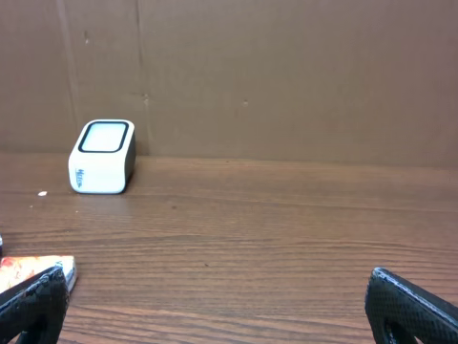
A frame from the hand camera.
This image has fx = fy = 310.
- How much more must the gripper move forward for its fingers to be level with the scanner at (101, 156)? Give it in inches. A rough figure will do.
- Close to 15 in.
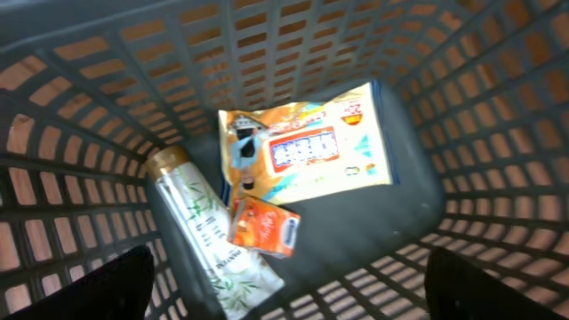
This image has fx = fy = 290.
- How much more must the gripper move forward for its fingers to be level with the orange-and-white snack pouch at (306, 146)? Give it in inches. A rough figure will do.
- Close to 10 in.
